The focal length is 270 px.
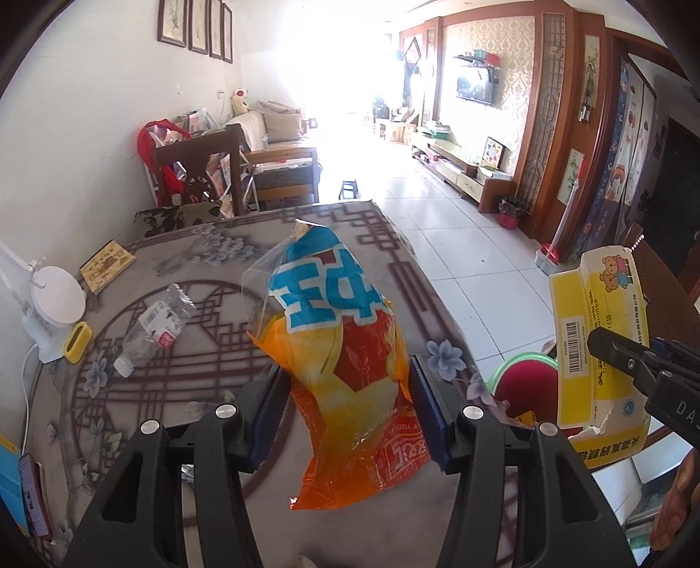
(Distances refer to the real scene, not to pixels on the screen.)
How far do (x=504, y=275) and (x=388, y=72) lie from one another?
173.59 inches

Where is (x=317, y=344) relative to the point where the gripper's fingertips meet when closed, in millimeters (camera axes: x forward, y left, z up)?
(-46, 10, 19)

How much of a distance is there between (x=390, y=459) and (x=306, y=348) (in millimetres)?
65

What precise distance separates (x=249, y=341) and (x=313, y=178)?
1906mm

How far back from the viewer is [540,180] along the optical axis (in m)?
1.712

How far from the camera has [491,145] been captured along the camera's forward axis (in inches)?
89.31

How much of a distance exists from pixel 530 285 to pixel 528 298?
147 mm

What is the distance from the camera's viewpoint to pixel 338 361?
86 millimetres

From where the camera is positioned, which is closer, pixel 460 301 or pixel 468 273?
pixel 460 301

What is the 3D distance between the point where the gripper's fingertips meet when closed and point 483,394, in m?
0.257

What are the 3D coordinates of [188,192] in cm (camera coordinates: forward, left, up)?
(88.5, 64.9, 41.1)

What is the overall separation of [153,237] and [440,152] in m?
3.153

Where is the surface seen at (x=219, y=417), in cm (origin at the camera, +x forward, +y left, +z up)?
(6.7, 3.8, -3.6)

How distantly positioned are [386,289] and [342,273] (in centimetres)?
34.9

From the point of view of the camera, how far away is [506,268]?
169.0 cm

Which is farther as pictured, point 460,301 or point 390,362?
point 460,301

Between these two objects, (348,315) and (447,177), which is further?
(447,177)

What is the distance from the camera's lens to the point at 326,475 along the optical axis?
0.295 feet

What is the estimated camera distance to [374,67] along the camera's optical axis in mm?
3568

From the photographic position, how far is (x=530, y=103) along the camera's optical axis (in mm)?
1492

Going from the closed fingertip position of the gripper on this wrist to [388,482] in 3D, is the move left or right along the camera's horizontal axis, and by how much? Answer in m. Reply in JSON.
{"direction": "right", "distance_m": 0.018}

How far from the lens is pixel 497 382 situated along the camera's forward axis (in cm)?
38.0

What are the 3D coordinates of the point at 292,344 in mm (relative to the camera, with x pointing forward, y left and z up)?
(87, 19, -17)

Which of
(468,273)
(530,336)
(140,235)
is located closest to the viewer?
(140,235)

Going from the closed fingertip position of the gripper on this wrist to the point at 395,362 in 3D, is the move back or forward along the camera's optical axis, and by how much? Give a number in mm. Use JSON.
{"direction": "back", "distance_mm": 30}

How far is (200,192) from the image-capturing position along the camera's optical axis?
2.904 feet

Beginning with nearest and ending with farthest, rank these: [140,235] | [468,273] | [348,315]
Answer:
[348,315]
[140,235]
[468,273]
